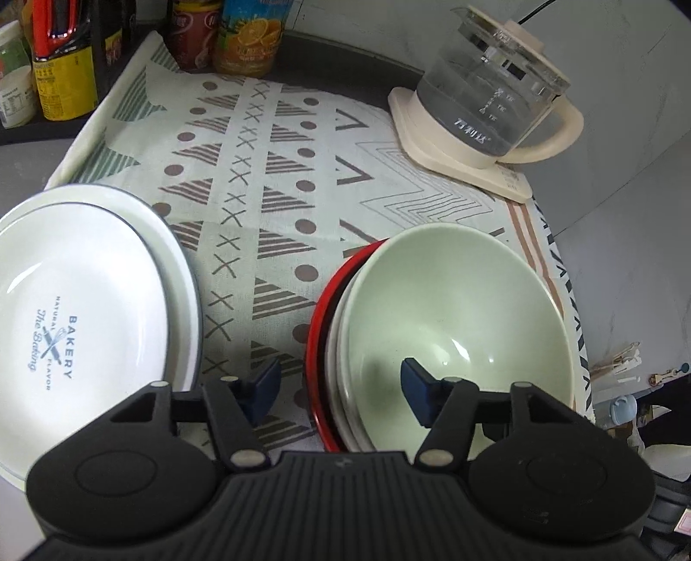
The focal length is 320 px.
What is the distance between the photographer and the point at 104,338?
6.15 inches

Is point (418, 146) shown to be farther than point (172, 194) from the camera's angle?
Yes

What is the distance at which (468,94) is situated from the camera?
27.8 cm

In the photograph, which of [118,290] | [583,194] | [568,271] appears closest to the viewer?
[118,290]

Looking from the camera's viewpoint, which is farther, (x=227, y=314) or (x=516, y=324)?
(x=227, y=314)

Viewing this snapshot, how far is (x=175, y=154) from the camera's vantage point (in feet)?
0.806

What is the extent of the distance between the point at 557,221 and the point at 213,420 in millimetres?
1080

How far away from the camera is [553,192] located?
2.319 feet

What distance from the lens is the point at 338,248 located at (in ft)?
0.862

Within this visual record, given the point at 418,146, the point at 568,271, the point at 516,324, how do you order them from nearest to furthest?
the point at 516,324
the point at 418,146
the point at 568,271

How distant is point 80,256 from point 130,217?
0.049 m

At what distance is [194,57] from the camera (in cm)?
28.9

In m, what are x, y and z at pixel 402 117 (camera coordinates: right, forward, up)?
(0.075, 0.354, 0.211)

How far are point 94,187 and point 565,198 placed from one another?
100.3cm

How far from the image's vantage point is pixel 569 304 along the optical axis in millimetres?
359

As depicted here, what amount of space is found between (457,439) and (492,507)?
24 mm

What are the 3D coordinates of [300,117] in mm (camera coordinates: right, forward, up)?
(-47, 320, 189)

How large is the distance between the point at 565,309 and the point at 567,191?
0.561 m

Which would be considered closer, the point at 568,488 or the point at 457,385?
the point at 568,488

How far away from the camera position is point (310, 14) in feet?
1.038

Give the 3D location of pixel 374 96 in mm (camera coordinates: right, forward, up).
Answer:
(43, 381, 260)

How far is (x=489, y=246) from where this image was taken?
0.572 feet

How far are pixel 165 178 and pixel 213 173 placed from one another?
0.142ft
